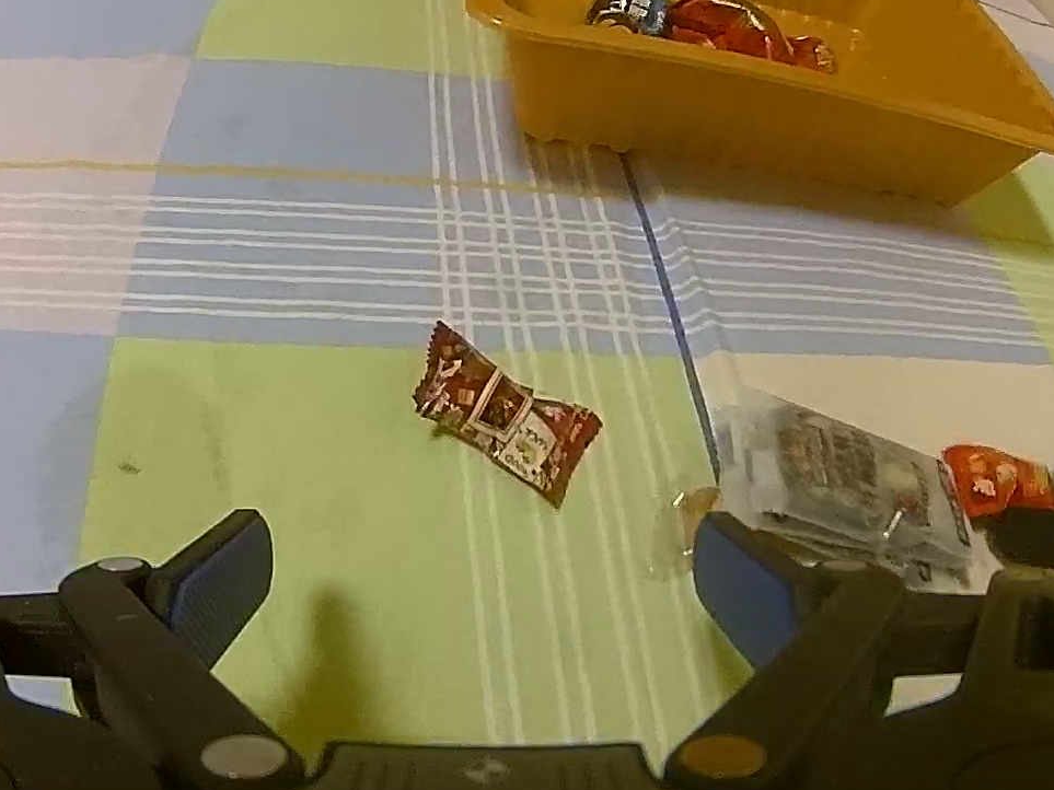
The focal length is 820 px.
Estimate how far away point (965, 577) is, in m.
0.212
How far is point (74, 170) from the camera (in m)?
0.263
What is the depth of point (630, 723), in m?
0.179
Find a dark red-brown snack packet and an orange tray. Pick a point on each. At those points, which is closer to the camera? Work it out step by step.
Dark red-brown snack packet: pixel (539, 440), depth ≈ 21.5 cm
Orange tray: pixel (934, 108), depth ≈ 26.5 cm
Comparison: 21.5 < 26.5
Closer to the camera: dark red-brown snack packet
